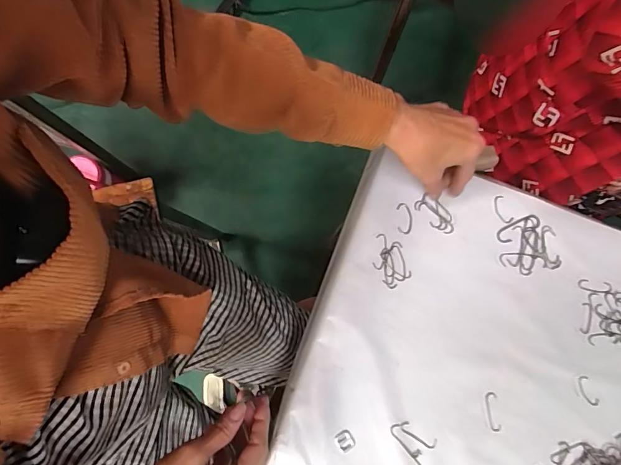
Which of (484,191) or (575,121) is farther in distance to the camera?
(575,121)

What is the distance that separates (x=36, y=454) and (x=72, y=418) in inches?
1.35

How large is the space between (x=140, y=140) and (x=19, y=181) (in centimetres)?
118.6

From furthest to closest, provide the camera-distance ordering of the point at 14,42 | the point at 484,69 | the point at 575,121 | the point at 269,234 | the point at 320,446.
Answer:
the point at 269,234
the point at 484,69
the point at 575,121
the point at 320,446
the point at 14,42

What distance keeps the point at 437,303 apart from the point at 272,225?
2.795ft

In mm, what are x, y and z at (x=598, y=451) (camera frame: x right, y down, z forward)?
(309, 235, 411)

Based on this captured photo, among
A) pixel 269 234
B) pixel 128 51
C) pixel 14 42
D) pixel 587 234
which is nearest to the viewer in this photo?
pixel 14 42

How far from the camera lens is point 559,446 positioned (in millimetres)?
411

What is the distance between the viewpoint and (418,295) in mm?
429

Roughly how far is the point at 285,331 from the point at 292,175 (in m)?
0.796

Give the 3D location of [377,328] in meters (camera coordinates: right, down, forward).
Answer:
(0.074, 0.106, 0.421)

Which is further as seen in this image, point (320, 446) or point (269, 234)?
point (269, 234)

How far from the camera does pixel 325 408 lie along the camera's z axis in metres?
0.407

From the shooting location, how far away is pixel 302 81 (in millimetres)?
293

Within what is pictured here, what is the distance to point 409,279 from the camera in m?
0.431

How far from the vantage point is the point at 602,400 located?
1.383ft

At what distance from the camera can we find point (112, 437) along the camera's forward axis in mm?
376

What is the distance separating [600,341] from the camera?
0.431 meters

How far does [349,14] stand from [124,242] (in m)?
1.427

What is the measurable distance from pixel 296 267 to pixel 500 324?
839 millimetres

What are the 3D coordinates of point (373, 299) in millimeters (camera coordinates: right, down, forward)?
(71, 75, 427)

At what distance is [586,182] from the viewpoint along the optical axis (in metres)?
0.538
